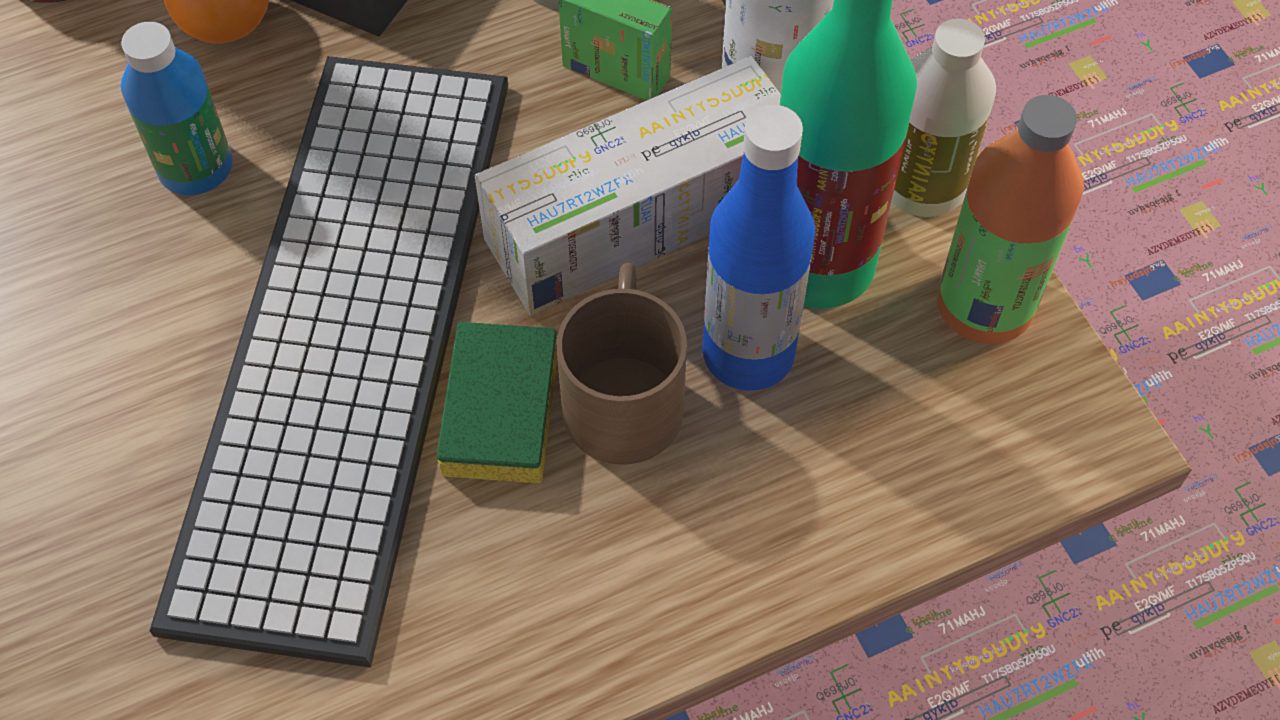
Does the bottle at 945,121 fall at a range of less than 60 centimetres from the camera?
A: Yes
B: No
B
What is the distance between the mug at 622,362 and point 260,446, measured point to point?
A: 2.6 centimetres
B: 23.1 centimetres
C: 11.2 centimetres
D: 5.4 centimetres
B
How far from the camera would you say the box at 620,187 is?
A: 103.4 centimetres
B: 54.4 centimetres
A
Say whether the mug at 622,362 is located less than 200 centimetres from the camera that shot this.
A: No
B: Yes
B
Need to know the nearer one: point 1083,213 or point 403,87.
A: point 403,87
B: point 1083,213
A
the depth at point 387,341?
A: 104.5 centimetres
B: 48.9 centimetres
A
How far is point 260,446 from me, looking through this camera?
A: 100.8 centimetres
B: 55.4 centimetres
A
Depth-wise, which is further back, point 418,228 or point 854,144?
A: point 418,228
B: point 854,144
A
